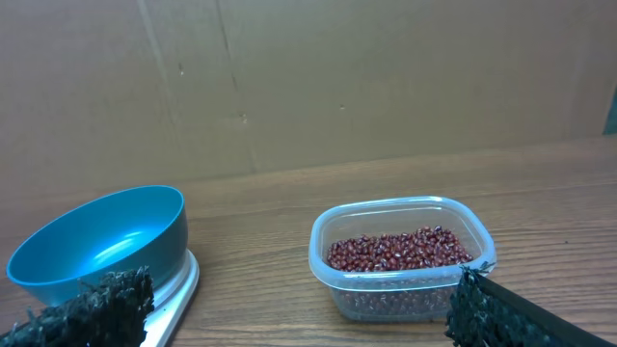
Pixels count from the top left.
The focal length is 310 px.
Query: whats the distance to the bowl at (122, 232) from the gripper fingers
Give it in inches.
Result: My estimate: 15.4 in.
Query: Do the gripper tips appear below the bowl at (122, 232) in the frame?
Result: Yes.
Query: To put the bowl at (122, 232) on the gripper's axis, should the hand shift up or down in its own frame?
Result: Shift down.
